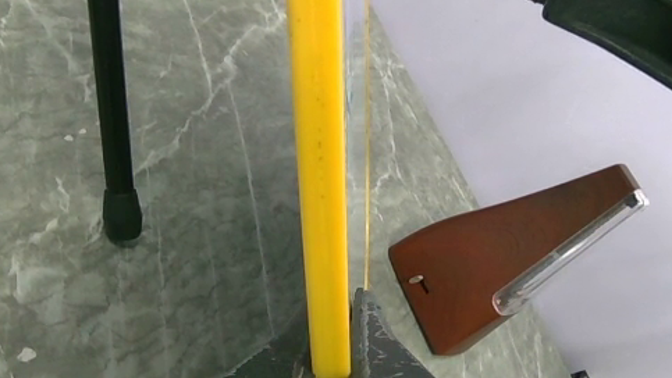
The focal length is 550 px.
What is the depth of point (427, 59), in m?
0.773
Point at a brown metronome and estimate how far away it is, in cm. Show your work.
Pixel: (516, 261)
Edges: (410, 306), (642, 190)
Size in pixels = √((642 − 410)² + (306 − 190)²) = 259 px
Physical size ≈ 20.3 cm
Depth = focal length × physical size / size in pixels = 550 × 20.3 / 259 = 43.1 cm
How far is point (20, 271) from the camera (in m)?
0.238
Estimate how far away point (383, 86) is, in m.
0.665
